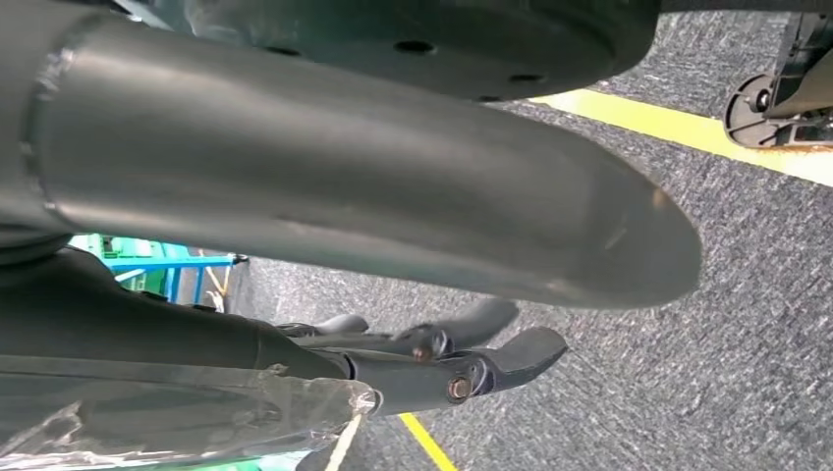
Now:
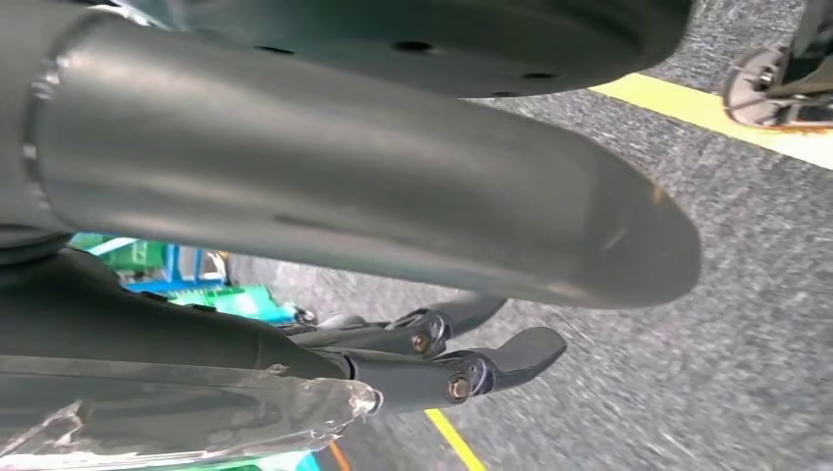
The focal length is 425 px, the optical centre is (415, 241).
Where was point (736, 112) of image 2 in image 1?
[736, 134]
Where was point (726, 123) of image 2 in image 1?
[728, 146]
